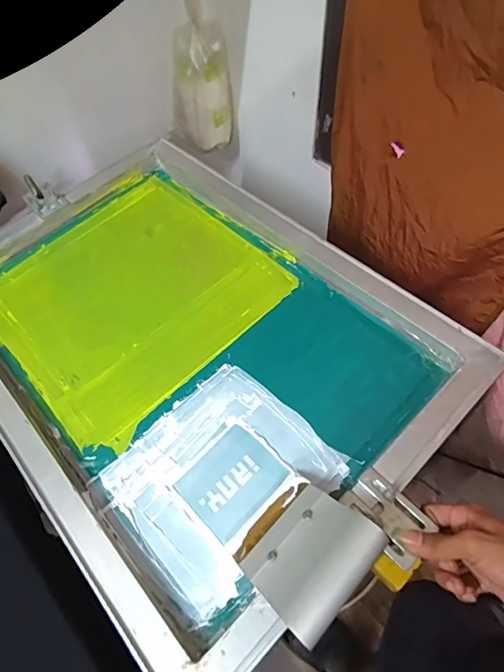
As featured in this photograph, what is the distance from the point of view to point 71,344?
0.575 meters

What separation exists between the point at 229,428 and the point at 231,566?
0.139 meters

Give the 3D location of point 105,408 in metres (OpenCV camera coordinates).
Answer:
(-0.176, 0.088, 0.517)

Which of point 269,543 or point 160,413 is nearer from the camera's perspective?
point 269,543

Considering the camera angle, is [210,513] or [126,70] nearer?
[210,513]

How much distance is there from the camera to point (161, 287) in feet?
2.007

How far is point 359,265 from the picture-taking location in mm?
564

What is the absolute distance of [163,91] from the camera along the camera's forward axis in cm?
86.8

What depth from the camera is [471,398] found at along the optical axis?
44.6 centimetres

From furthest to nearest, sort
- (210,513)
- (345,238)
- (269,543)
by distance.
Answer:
(345,238), (210,513), (269,543)

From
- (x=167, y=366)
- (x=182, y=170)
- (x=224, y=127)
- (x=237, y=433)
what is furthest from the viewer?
(x=224, y=127)

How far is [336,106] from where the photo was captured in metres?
0.717

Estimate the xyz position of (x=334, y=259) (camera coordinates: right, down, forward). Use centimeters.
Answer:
(11.1, -10.3, 57.4)

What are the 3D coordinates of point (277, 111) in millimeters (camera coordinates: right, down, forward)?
(51, -442, 842)

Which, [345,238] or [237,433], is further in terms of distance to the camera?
[345,238]

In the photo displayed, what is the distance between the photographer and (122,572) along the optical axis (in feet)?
1.303

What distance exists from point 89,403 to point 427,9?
601mm

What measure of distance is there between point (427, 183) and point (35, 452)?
0.589 m

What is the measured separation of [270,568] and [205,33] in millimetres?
889

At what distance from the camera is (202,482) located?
1.501ft

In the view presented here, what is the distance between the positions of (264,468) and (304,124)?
655 millimetres

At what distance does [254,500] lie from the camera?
1.448 feet

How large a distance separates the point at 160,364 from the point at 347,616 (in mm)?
882
